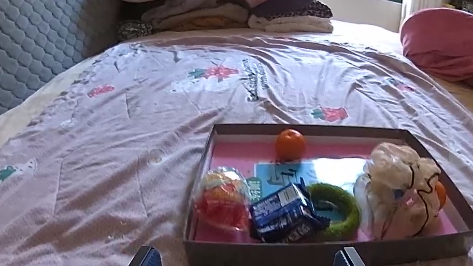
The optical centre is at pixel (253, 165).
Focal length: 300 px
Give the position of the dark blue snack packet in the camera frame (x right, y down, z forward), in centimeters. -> (3.1, 3.7, 25.5)
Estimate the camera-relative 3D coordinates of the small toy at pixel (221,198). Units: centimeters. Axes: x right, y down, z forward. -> (-2.6, 2.3, 26.8)
